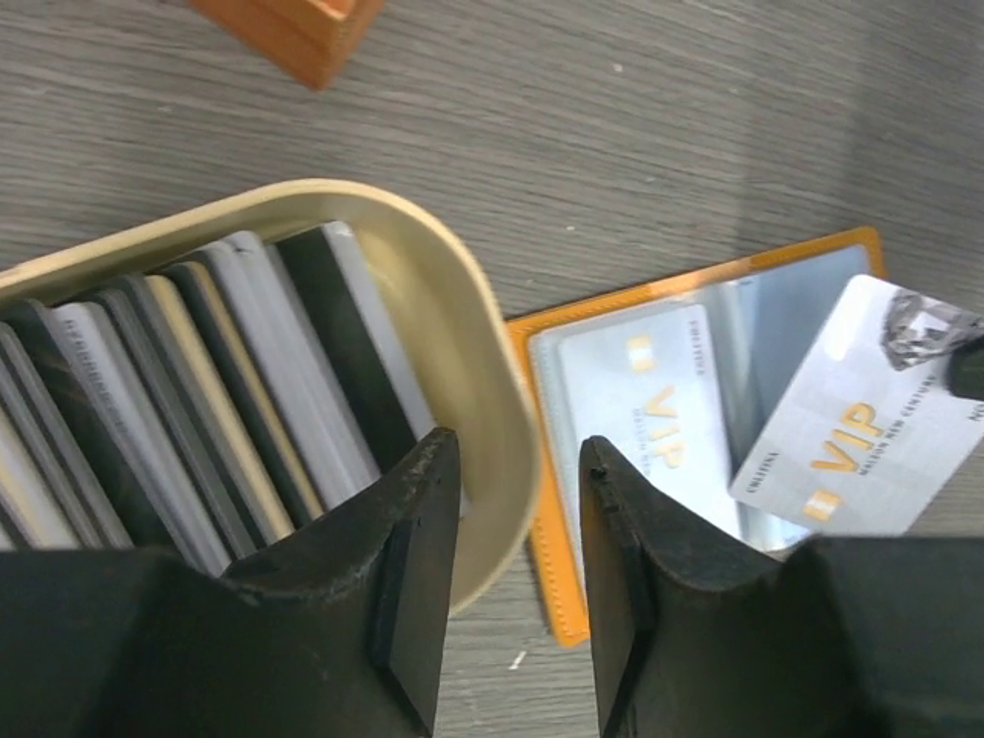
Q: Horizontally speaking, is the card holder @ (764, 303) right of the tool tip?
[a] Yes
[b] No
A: a
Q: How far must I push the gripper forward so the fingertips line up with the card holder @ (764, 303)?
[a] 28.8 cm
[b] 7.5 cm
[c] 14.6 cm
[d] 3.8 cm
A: b
